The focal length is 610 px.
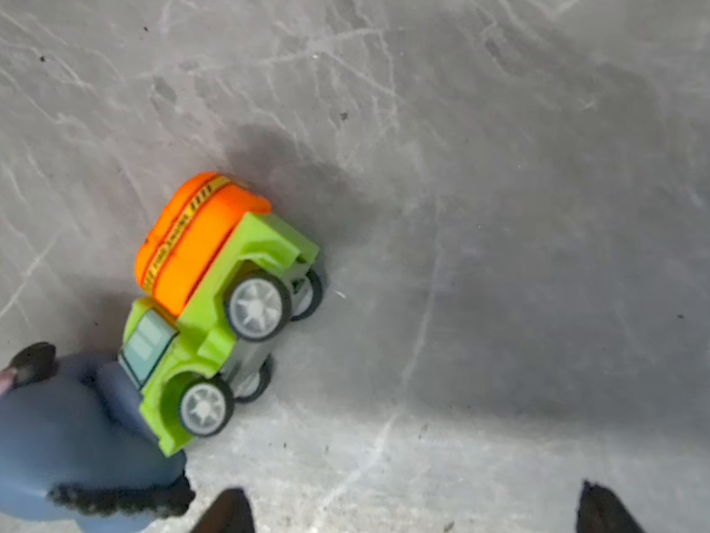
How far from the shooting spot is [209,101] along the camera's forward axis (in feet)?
0.510

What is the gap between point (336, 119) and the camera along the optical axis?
15.1 centimetres

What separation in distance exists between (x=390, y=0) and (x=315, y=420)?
0.100m

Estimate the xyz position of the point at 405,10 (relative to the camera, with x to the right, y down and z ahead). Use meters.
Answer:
(0.013, -0.060, 0.146)

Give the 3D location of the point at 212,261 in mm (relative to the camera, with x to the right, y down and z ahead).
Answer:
(-30, -2, 135)

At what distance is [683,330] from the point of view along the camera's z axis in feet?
0.475

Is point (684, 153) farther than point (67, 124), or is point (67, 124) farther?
point (67, 124)

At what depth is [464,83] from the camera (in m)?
0.146

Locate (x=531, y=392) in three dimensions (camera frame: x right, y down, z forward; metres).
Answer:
(0.044, 0.028, 0.152)

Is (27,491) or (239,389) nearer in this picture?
(27,491)

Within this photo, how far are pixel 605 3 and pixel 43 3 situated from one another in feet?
0.470

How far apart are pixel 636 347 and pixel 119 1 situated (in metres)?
0.153

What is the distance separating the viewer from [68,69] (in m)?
0.160

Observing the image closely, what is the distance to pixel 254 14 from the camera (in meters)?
0.151

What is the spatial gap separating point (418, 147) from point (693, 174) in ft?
0.221

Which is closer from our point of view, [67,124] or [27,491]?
[27,491]

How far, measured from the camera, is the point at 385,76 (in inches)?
5.84

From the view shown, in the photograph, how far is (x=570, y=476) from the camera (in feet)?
0.500

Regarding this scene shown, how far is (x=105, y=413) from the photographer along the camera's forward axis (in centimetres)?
14.5

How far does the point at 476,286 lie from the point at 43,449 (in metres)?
0.097

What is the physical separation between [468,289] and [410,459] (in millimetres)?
41
